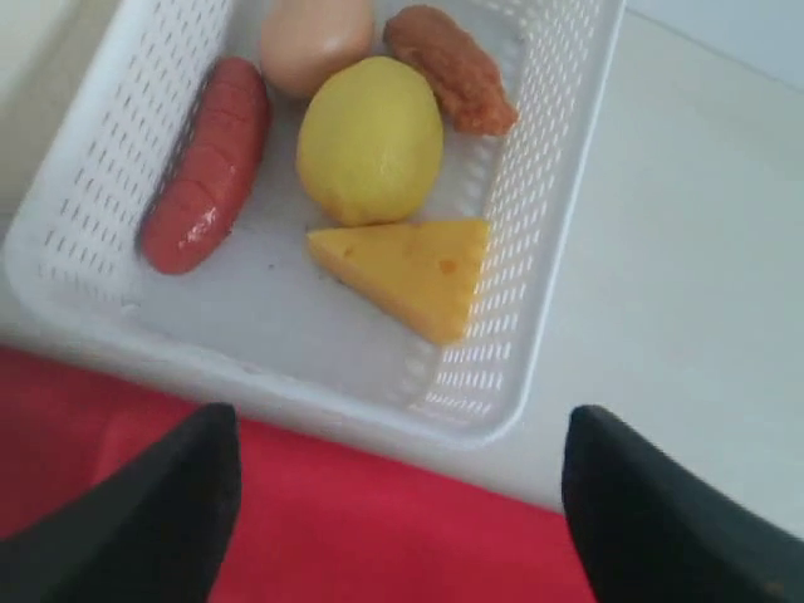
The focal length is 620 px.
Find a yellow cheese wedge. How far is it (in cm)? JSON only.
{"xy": [417, 270], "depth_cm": 23.8}
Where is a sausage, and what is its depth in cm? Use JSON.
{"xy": [196, 210], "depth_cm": 23.3}
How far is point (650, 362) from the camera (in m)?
0.28
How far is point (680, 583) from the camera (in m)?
0.08
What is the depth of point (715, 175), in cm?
30.4
